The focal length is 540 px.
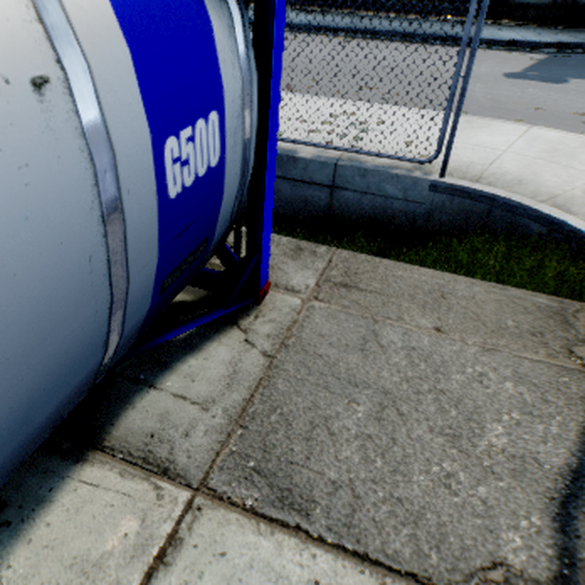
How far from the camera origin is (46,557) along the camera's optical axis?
2.50 meters

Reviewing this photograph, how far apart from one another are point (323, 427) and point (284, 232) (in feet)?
12.3

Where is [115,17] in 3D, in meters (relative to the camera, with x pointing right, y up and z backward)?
(-0.69, 1.07, -1.99)

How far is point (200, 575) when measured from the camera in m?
2.53

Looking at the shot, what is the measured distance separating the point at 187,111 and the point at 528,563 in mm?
2724

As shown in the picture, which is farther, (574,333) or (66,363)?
(574,333)

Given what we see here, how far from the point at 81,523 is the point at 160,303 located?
121cm

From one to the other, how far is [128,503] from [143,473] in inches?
7.7

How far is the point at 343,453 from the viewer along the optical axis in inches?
126

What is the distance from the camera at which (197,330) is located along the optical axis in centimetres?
400

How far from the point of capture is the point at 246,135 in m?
3.24

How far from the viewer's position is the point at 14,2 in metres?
1.57

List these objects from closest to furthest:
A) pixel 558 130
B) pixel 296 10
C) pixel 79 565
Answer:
pixel 79 565, pixel 558 130, pixel 296 10

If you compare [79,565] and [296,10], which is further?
[296,10]

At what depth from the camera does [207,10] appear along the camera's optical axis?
262cm

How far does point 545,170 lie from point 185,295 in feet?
16.8

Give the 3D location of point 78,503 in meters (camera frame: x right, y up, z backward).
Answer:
(-1.14, -1.12, -2.75)

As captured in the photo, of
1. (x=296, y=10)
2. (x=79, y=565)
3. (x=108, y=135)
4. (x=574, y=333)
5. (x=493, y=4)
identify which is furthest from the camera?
(x=296, y=10)

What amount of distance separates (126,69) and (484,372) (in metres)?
3.06

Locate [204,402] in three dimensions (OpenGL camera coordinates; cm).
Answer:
(-58, -70, -342)

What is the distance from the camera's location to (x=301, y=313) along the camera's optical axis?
428 cm

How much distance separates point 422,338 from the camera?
4159 millimetres
